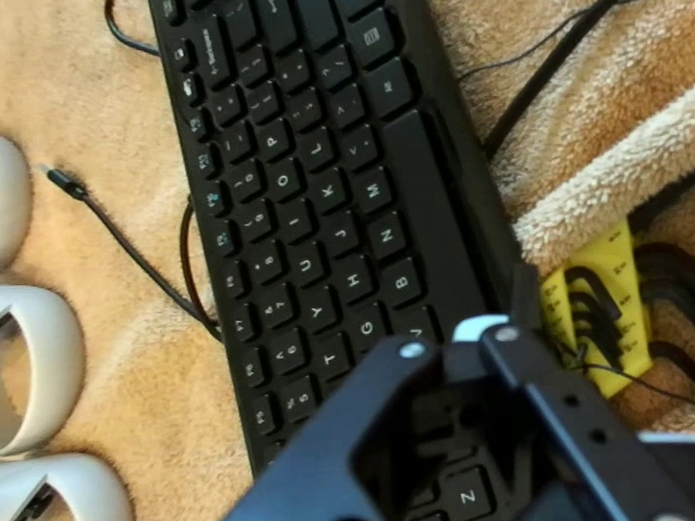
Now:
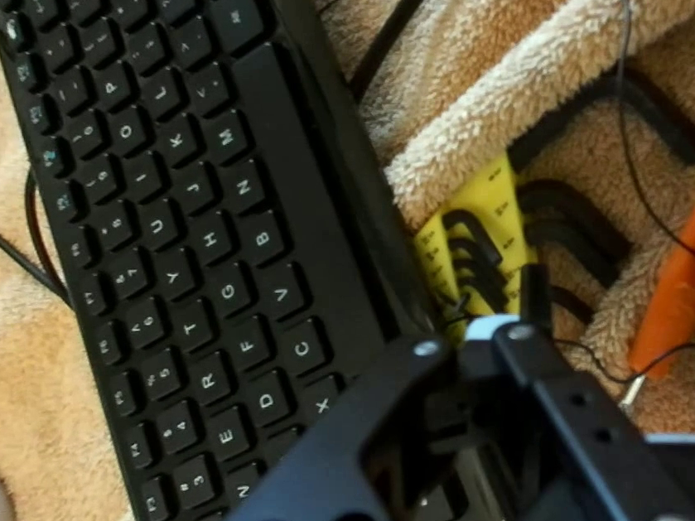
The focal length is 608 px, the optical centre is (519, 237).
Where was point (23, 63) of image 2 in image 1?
[195, 116]
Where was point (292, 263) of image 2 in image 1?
[427, 307]
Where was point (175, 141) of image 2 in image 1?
[326, 191]
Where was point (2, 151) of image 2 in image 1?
[156, 188]
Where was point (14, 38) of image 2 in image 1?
[189, 95]
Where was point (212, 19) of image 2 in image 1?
[366, 87]
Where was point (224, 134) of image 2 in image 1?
[372, 188]
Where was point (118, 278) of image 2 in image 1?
[267, 309]
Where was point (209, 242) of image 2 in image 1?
[352, 282]
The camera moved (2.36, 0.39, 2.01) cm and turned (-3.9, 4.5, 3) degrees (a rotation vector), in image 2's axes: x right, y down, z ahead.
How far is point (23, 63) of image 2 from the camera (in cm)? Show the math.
Same point in image 1: (195, 116)
Lens distortion: small
Without the rotation = (195, 116) rotated by (3.9, -4.5, -3) degrees = (118, 85)
Shift in x = 118 − 23 = 95 px
Pixels from centre = 118 − 519 = -401 px
Depth = (focal length × move right − pixels from centre × move ahead) / shift = (608 × 2.36 − (-401) × 2.01) / 95 = (1434.88 − (-806.01)) / 95 = 2240.89 / 95 = 23.6 cm
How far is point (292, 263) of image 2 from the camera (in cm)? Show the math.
Same point in image 1: (427, 307)
Lens distortion: small
Without the rotation = (427, 307) rotated by (3.9, -4.5, -3) degrees = (381, 272)
Shift in x = 381 − 292 = 89 px
Pixels from centre = 381 − 519 = -138 px
Depth = (focal length × move right − pixels from centre × move ahead) / shift = (608 × 2.36 − (-138) × 2.01) / 89 = (1434.88 − (-277.38)) / 89 = 1712.26 / 89 = 19.2 cm
